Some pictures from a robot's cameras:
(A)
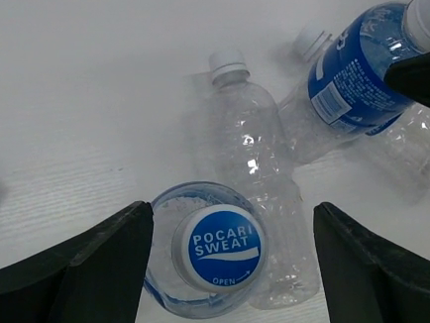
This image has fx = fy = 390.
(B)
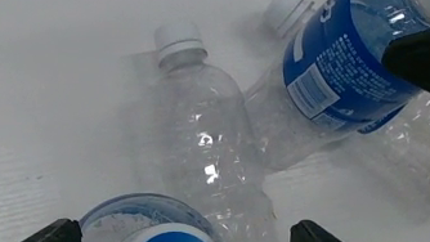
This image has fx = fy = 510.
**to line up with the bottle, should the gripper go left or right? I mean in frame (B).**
right

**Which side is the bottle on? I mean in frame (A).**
right

